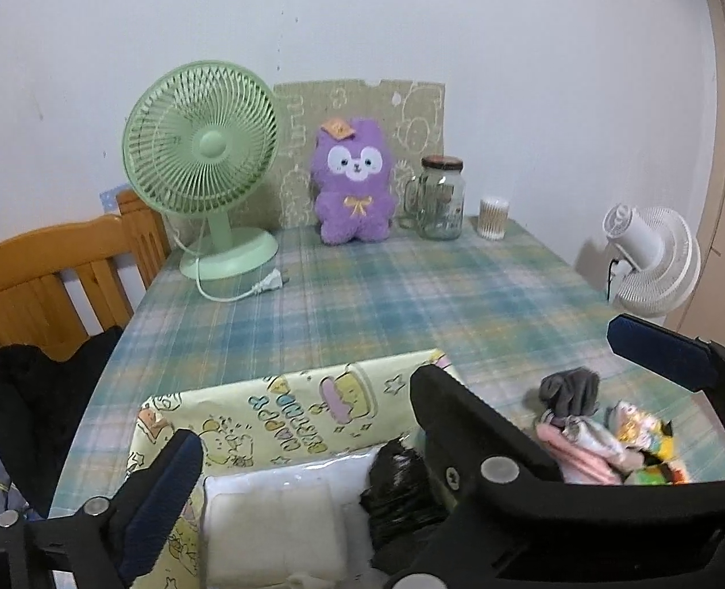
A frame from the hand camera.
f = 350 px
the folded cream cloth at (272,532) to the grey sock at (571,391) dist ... 253 mm
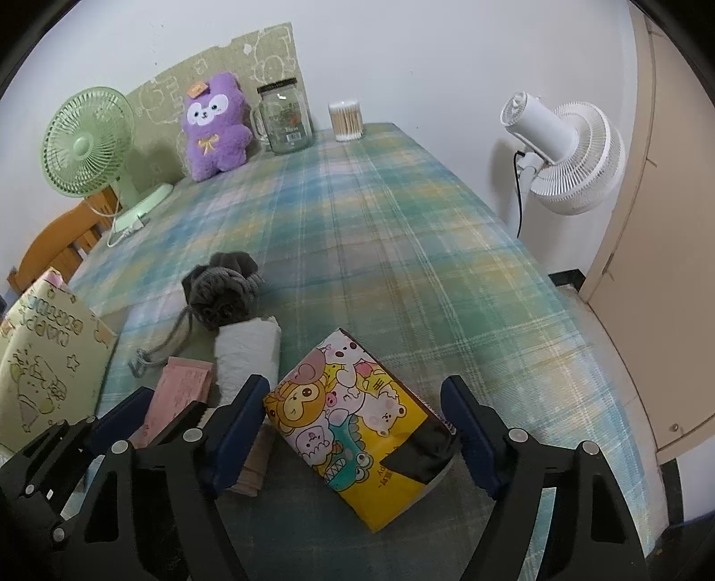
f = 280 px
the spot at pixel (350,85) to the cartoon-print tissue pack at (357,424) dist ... 605 mm
